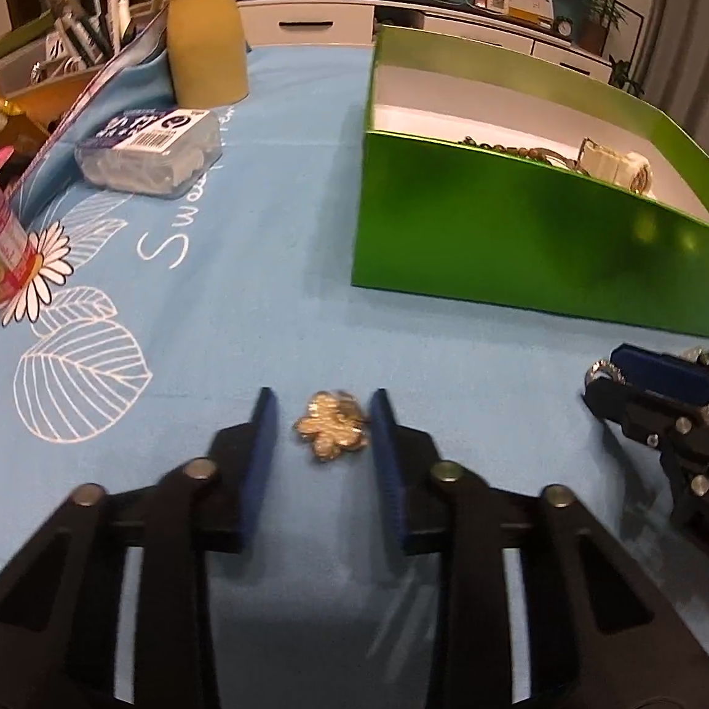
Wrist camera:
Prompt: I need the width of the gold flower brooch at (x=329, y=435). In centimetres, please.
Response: About 2.2 centimetres.

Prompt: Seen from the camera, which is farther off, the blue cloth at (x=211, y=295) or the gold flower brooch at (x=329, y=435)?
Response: The blue cloth.

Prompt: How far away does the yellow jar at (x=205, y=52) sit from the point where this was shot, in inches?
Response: About 9.7 inches.

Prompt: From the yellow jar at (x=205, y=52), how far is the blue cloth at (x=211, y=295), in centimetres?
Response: About 22.3 centimetres.

